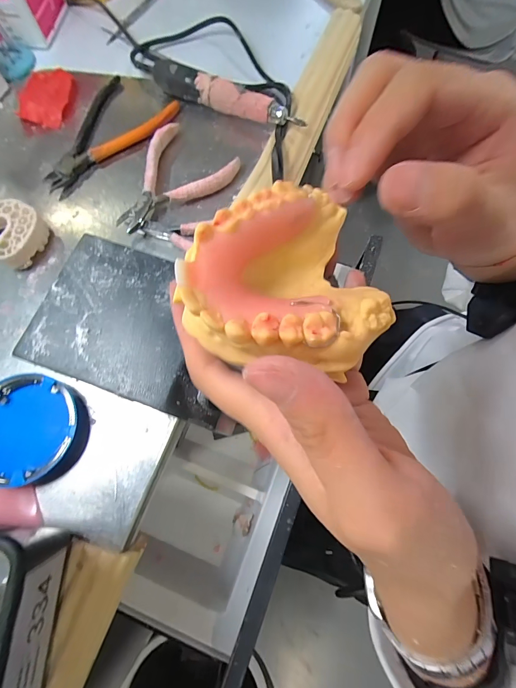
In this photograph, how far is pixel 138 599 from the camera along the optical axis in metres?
0.325

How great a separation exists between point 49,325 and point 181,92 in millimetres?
296

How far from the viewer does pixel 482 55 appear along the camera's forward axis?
2.705 ft

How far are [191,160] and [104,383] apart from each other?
25.3 centimetres

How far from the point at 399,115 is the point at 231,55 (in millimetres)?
358

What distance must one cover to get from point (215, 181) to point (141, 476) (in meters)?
0.257

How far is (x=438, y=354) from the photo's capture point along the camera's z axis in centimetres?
37.1

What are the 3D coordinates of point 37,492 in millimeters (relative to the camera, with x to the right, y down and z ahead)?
(-157, 106, 233)

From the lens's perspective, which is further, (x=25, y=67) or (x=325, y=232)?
(x=25, y=67)

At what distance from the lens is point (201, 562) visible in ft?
1.200

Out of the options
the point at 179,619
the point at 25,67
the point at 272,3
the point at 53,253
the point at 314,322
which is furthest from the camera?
the point at 272,3

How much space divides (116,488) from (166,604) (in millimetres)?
181

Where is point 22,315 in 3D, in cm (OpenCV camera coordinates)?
(-19.8, -2.4, 27.5)

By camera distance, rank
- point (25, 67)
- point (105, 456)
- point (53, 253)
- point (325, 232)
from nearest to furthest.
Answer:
point (325, 232)
point (105, 456)
point (53, 253)
point (25, 67)

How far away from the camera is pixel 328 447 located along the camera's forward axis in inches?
3.50

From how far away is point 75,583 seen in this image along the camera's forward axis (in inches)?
8.27

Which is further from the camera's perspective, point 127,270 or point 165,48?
point 165,48

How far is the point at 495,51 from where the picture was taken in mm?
825

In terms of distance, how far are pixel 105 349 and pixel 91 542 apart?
0.143 m

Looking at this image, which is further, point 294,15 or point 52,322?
point 294,15

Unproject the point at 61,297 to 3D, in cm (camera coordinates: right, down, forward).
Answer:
(-11.2, -2.7, 18.7)

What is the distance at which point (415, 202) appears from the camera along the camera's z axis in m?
0.120

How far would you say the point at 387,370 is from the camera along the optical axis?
1.380ft
